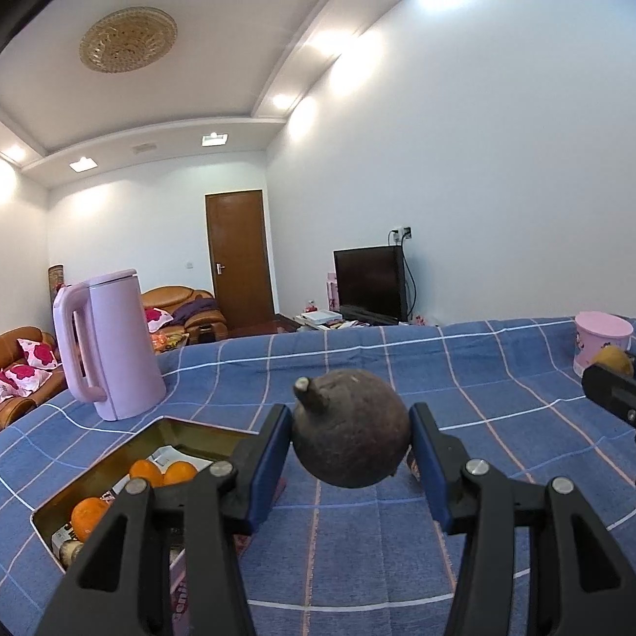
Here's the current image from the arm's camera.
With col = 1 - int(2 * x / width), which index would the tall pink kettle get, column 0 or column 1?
column 1
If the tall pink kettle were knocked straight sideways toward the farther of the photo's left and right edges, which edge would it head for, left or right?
right
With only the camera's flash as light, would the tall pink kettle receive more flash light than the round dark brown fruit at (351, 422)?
no
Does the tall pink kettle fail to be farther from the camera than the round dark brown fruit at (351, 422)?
no
